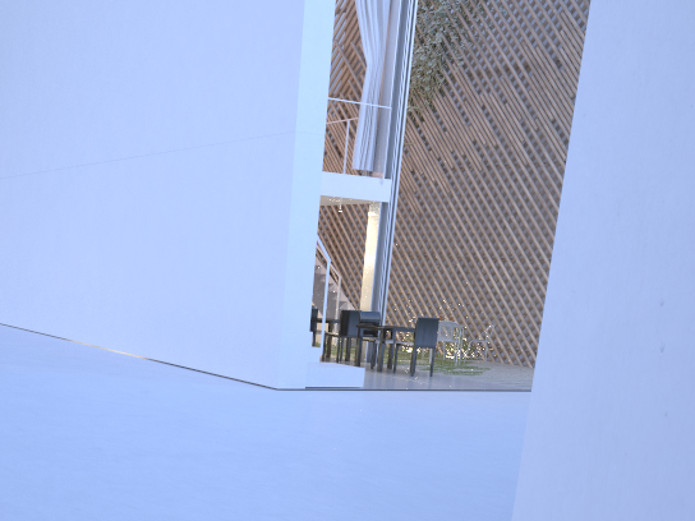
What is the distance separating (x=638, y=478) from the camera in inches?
63.8

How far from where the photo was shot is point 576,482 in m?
1.72

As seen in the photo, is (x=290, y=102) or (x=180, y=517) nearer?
(x=180, y=517)

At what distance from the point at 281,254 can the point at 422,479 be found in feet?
9.71

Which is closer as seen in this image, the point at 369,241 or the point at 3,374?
the point at 3,374

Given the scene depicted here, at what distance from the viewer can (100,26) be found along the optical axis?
896 cm

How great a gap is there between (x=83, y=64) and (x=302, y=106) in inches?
134

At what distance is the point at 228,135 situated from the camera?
23.4 ft

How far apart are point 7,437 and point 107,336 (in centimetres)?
481

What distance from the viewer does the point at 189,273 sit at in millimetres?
7495

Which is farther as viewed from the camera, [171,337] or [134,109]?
[134,109]

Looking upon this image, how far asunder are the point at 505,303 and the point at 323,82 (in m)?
4.35

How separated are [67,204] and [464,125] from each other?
3.78 metres

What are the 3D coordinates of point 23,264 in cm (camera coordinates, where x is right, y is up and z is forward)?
(-310, 0, 1057)

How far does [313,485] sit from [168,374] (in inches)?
144

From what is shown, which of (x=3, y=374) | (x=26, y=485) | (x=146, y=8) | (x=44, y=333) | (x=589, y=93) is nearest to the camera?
(x=589, y=93)

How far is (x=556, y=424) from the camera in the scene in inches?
69.8

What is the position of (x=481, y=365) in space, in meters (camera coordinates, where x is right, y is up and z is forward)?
(1.18, -0.90, 9.70)

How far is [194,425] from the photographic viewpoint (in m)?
4.64

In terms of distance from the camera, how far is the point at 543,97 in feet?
33.8

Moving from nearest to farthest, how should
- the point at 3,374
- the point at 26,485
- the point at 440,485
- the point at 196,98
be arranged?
the point at 26,485 < the point at 440,485 < the point at 3,374 < the point at 196,98

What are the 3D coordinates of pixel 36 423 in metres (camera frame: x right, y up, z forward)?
(-1.28, -0.62, 4.37)

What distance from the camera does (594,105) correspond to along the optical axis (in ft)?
5.92
